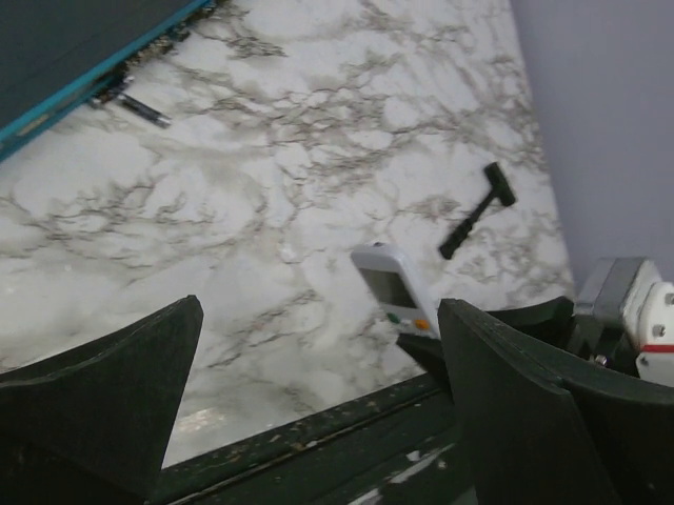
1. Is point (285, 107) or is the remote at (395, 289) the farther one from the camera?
Point (285, 107).
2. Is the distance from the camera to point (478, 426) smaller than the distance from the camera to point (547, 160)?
Yes.
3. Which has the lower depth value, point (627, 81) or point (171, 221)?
Point (171, 221).
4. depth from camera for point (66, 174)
12.0 inches.
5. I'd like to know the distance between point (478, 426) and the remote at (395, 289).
6.9 inches.
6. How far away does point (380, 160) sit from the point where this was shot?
20.1 inches.
